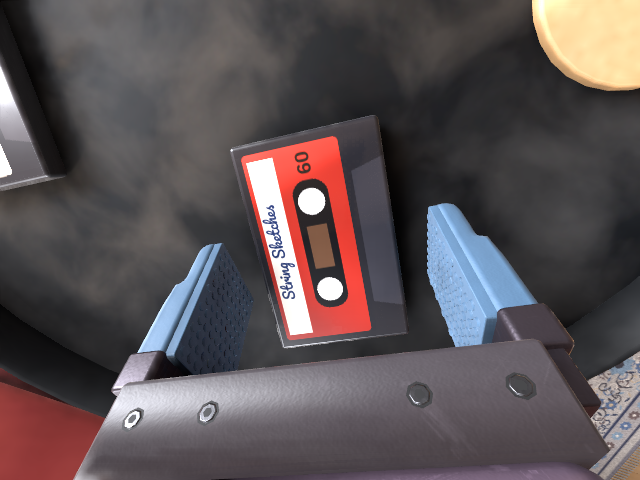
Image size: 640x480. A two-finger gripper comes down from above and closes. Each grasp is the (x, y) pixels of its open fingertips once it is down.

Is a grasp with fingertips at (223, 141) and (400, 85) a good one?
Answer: No

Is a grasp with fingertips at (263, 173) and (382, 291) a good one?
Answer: No

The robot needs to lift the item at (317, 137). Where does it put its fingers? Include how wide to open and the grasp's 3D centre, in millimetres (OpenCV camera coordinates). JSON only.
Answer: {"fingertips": [[240, 255], [418, 224]], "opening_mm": 87, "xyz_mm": [3, 0, 142]}

